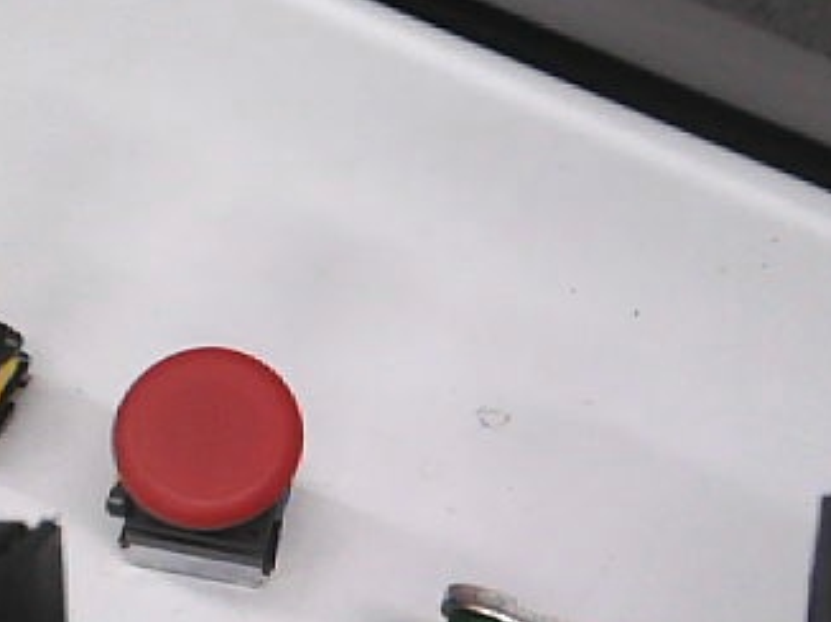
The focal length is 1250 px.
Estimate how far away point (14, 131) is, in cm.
35.9
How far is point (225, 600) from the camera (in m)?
0.31
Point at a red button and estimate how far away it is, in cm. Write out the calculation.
Location: (207, 426)
Edges: (113, 438), (302, 438)
Span in pixels = 302 - 113 = 189 px
Physical span ≈ 3.7 cm
Depth = focal length * physical span / span in pixels = 1250 * 3.7 / 189 = 24.5 cm
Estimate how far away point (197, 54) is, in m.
0.38
